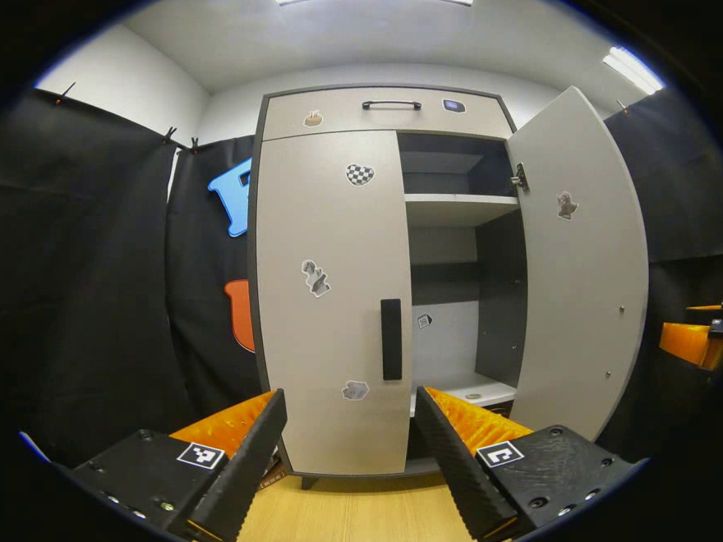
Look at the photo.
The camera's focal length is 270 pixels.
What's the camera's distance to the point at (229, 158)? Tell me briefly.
The point at (229, 158) is at a depth of 82.5 centimetres.
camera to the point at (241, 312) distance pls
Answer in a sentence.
The z-distance from the camera to the point at (241, 312) is 79.3 centimetres.
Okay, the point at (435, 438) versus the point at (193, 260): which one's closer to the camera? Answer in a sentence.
Looking at the point at (435, 438) and the point at (193, 260), the camera sits closer to the point at (435, 438).
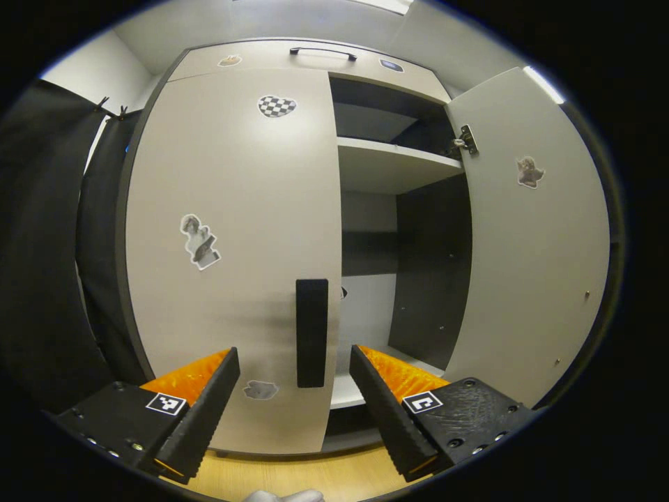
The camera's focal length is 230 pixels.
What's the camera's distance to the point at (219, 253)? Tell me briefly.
The point at (219, 253) is at a depth of 18.5 centimetres.
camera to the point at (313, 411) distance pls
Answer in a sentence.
The z-distance from the camera to the point at (313, 411) is 21.9 centimetres.
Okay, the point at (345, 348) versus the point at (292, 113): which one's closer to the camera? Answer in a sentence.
Looking at the point at (345, 348) and the point at (292, 113), the camera sits closer to the point at (292, 113).
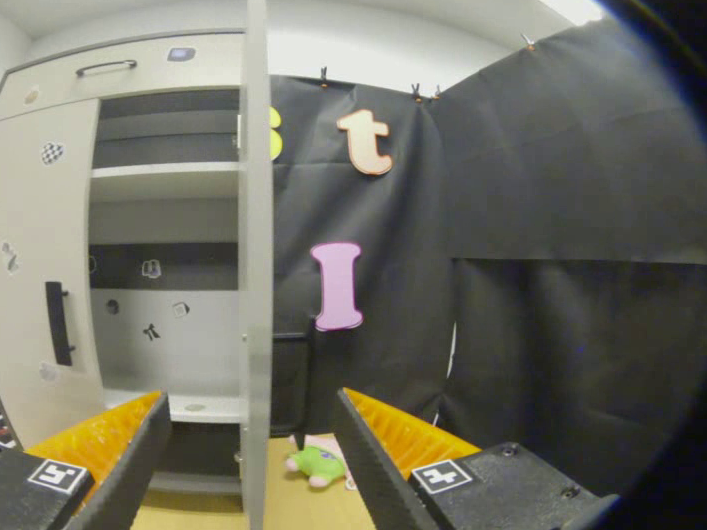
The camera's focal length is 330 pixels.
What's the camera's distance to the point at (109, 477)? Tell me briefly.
The point at (109, 477) is at a depth of 5.4 centimetres.
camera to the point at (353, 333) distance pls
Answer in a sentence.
The z-distance from the camera to the point at (353, 333) is 106.9 centimetres.
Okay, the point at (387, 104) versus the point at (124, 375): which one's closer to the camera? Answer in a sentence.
Looking at the point at (387, 104) and the point at (124, 375), the camera sits closer to the point at (124, 375).
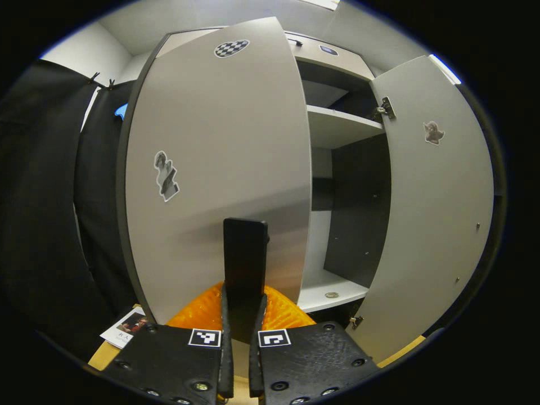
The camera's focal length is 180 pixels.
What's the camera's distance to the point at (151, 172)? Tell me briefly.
The point at (151, 172) is at a depth of 18.7 centimetres.
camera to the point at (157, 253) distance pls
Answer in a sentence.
The z-distance from the camera to the point at (157, 253) is 19.5 centimetres.
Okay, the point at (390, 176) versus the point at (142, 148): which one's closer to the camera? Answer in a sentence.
Looking at the point at (390, 176) and the point at (142, 148), the camera sits closer to the point at (142, 148).
